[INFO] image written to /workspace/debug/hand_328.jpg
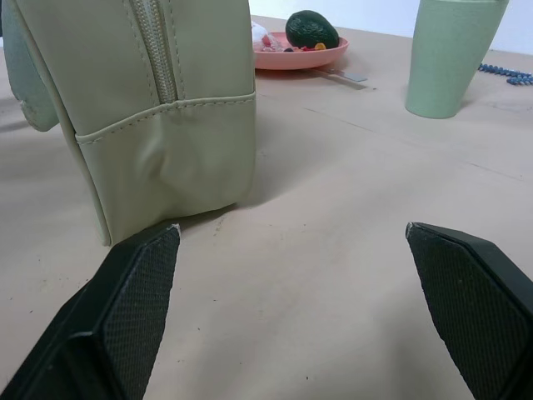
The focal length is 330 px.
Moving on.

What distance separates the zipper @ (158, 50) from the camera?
about 5.6 inches
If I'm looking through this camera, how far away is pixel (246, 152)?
about 7.5 inches
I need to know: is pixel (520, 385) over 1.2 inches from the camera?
yes
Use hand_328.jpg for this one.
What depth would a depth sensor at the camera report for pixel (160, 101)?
about 6.1 inches
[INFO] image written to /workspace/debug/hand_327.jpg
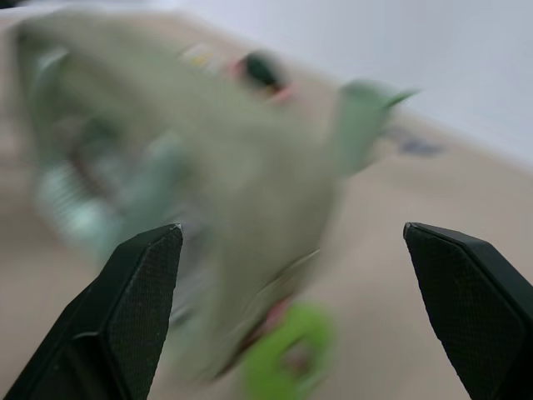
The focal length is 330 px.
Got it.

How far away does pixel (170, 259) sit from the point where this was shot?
about 3.6 inches
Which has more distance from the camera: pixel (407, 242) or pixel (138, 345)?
pixel (407, 242)
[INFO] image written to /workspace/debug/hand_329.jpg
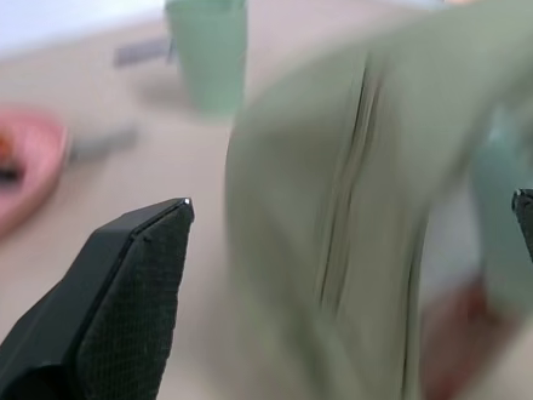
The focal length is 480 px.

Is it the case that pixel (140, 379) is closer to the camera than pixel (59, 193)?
yes
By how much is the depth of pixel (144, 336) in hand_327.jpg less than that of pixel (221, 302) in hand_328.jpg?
3.3 inches
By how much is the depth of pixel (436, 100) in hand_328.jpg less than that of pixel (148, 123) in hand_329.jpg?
5.6 inches
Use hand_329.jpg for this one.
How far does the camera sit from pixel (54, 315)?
about 2.6 inches
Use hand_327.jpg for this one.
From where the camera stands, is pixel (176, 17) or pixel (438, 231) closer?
pixel (438, 231)
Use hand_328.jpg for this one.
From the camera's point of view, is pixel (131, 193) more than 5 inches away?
yes
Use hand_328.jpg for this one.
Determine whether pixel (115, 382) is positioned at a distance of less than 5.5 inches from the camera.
yes
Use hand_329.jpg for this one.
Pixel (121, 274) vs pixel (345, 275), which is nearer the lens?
pixel (121, 274)
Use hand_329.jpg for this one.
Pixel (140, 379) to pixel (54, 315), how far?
about 0.7 inches
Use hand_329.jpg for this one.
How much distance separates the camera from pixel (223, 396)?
about 9.0 inches
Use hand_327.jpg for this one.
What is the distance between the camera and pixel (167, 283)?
about 3.5 inches
